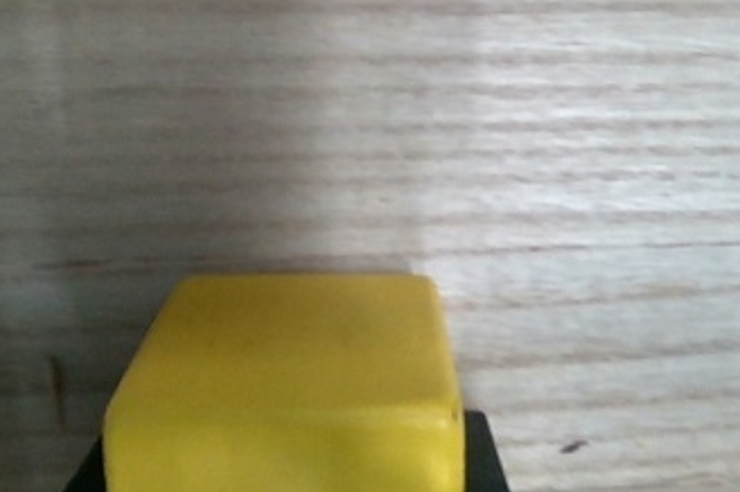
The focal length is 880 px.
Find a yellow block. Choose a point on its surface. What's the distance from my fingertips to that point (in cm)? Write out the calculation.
Where the fingertips would meet: pixel (306, 459), depth ≈ 16.4 cm
Yellow block: pixel (285, 425), depth ≈ 11.9 cm
Forward = object depth - fingertip depth = 11.9 - 16.4 = -4.5 cm
Right of the fingertips ≈ 0.0 cm
Down from the fingertips ≈ -2.1 cm
Distance = √(forward² + right² + down²) = √((-4.5)² + 0.0² + (-2.1)²) = 5.0 cm
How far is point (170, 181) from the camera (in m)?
0.166
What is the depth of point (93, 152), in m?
0.164
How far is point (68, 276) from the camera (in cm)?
16.8
